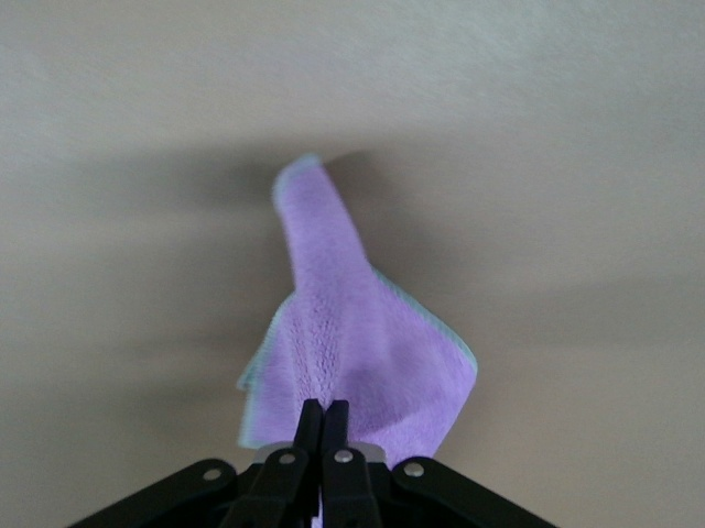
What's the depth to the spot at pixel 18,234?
22.4 centimetres
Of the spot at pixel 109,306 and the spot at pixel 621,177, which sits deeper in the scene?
the spot at pixel 109,306
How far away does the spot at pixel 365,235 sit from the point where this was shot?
21.2 centimetres
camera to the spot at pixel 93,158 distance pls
20.7 centimetres
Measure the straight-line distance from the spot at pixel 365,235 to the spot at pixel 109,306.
14.9 centimetres
